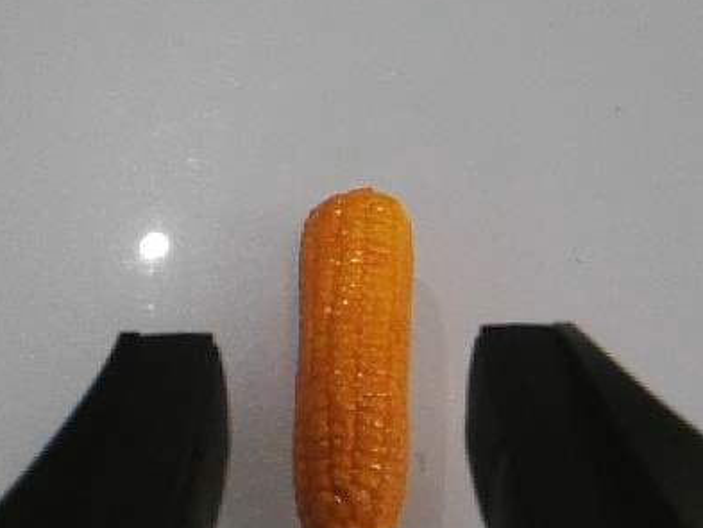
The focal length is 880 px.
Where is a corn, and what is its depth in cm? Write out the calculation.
Pixel: (356, 260)
Edges: (297, 383), (406, 386)
Apparent size = sqrt((406 - 297)^2 + (386 - 383)^2) = 109 px
Actual size: about 3.7 cm
Depth = focal length * actual size / apparent size = 880 * 3.7 / 109 = 29.9 cm
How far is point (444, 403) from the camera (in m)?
0.332
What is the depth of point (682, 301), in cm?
35.1
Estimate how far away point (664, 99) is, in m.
0.410
